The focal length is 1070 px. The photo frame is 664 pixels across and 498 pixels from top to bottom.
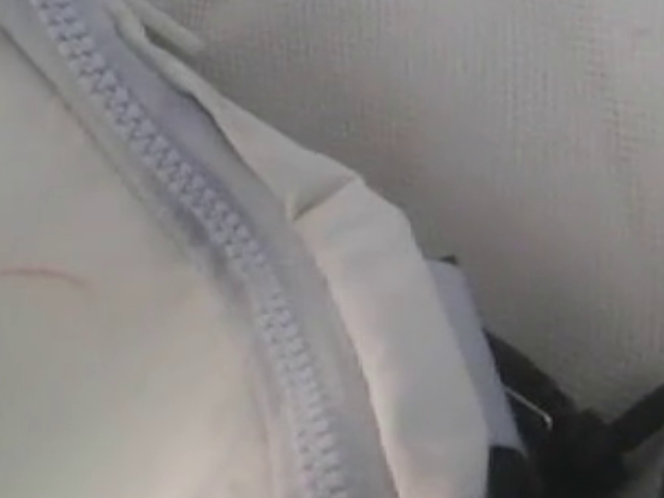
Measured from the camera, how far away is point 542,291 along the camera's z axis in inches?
7.91

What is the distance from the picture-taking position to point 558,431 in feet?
0.587

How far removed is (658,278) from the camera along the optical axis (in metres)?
0.193

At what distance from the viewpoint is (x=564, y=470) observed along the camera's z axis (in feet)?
0.582
